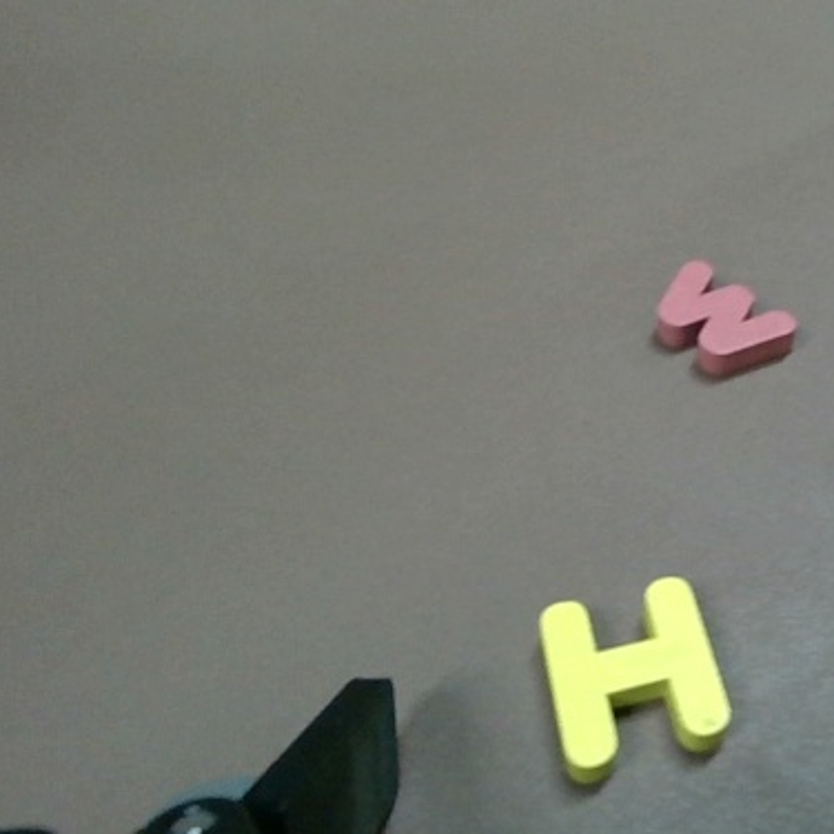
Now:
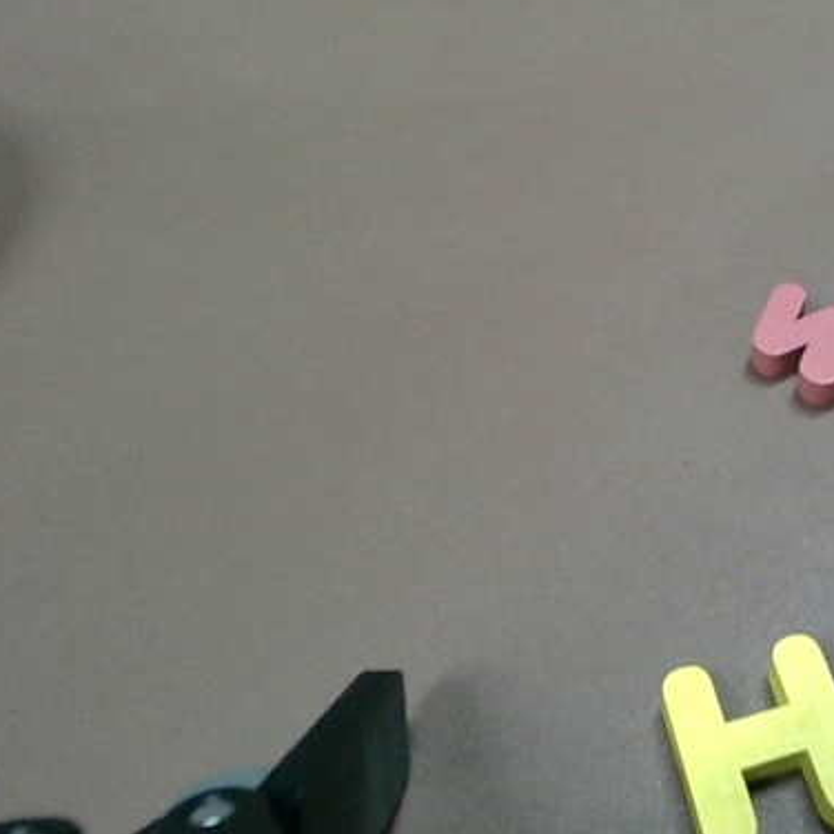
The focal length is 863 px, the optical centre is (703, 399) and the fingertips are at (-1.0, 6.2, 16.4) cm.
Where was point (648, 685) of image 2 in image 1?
[530, 618]
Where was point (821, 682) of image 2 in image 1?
[689, 619]
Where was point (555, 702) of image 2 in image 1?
[442, 629]
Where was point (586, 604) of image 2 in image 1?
[479, 544]
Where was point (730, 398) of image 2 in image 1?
[634, 365]
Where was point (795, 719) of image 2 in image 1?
[661, 651]
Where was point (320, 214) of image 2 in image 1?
[261, 173]
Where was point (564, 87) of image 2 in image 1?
[507, 67]
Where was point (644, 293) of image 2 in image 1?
[562, 265]
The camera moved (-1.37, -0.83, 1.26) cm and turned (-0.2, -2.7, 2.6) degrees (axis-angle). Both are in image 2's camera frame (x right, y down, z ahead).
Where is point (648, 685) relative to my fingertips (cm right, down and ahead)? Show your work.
In image 1: (530, 618)
Lens distortion: small
Corrected for the turn = (530, 618) rotated by (0.2, 2.7, -2.6) degrees = (582, 620)
Shift in x = 582 - 648 = -66 px
Pixels from centre = 582 - 703 = -121 px
Depth = (focal length × move right - pixels from centre × move ahead) / shift = (863 × (-1.37) - (-121) × 1.26) / (-66) = (-1182.31 - (-152.46)) / (-66) = -1029.85 / (-66) = 15.6 cm
Right of the camera = (x - centre x) × depth / focal length = (648 - 703) × 15.6 / 863 = -1.0 cm
Down from the camera = (y - centre y) × depth / focal length = (685 - 399) × 15.6 / 863 = 5.2 cm
From the fingertips = (right, down, depth) - fingertips = (-1.0, 5.2, 15.6) - (-1.0, 6.2, 16.4) = (0.0, -1.0, -0.8) cm
Is that point where the fingertips would close? maybe
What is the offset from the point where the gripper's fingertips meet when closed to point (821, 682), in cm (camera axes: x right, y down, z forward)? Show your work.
In image 1: (689, 619)
Lens distortion: small
Corrected for the turn = (689, 619) rotated by (0.2, 2.7, -2.6) degrees = (740, 615)
Shift in x = 740 - 821 = -81 px
Pixels from centre = 740 - 703 = 37 px
Depth = (focal length × move right - pixels from centre × move ahead) / shift = (863 × (-1.37) - 37 × 1.26) / (-81) = (-1182.31 - 46.62) / (-81) = -1228.93 / (-81) = 15.2 cm
Right of the camera = (x - centre x) × depth / focal length = (821 - 703) × 15.2 / 863 = 2.1 cm
Down from the camera = (y - centre y) × depth / focal length = (682 - 399) × 15.2 / 863 = 5.0 cm
From the fingertips = (right, down, depth) - fingertips = (2.1, 5.0, 15.2) - (-1.0, 6.2, 16.4) = (3.1, -1.2, -1.2) cm
Is that point where the fingertips would close? maybe
